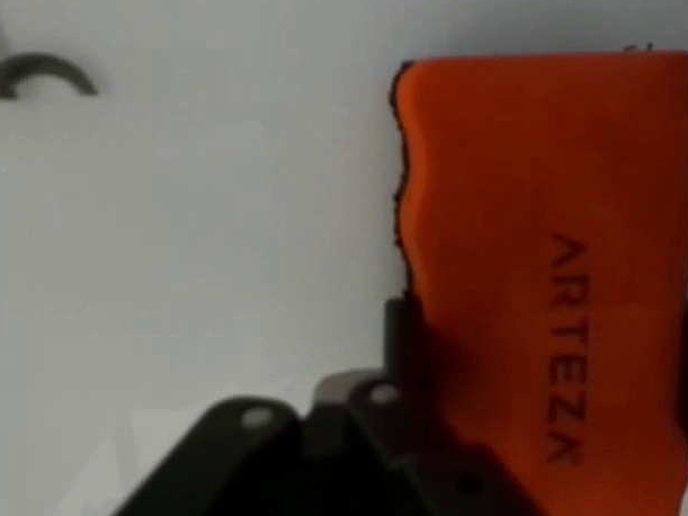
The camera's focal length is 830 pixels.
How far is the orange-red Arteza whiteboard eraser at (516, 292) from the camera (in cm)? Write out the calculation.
True size ≈ 5.1 cm
Opposite edges: (410, 292), (686, 292)
Size in pixels = 686 − 410 = 276 px
Depth = focal length × true size ÷ size in pixels = 830 × 5.1 ÷ 276 = 15.3 cm
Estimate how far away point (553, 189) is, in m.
0.145
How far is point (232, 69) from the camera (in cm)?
14.6
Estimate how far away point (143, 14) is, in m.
0.139
